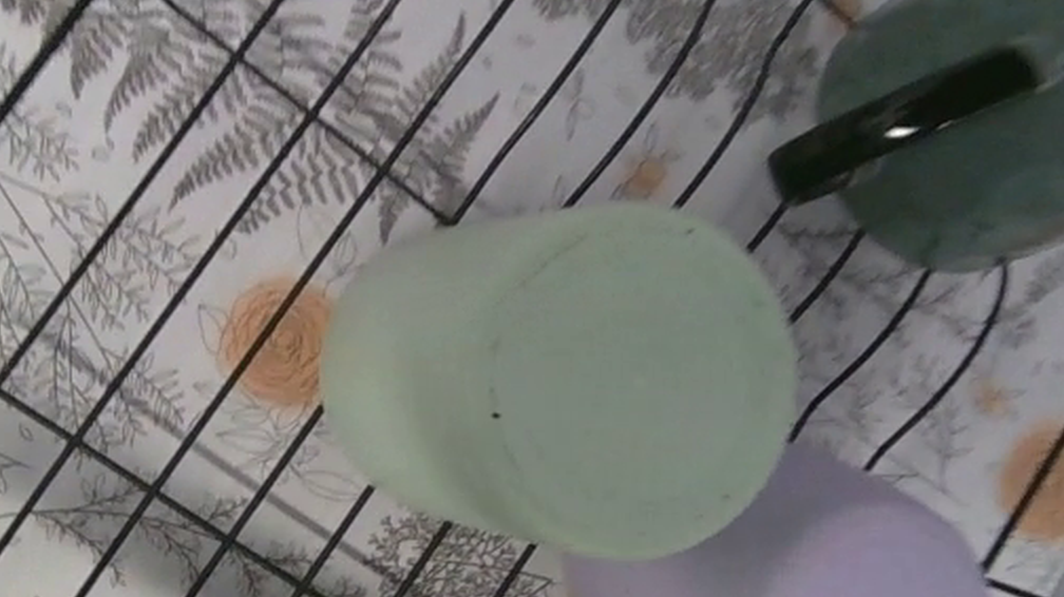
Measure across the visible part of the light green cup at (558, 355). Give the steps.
True span: about 5.6 cm
Endpoints: (558, 214), (558, 547)
Apparent span = 547 - 214 = 333 px
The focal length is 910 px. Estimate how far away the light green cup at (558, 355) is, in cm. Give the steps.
Depth = focal length * true span / apparent span = 910 * 5.6 / 333 = 15.3 cm
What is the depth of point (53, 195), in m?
0.28
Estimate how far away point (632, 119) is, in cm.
30.6
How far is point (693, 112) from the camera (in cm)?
31.0
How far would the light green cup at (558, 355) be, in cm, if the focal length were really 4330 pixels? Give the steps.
Depth = focal length * true span / apparent span = 4330 * 5.6 / 333 = 72.8 cm
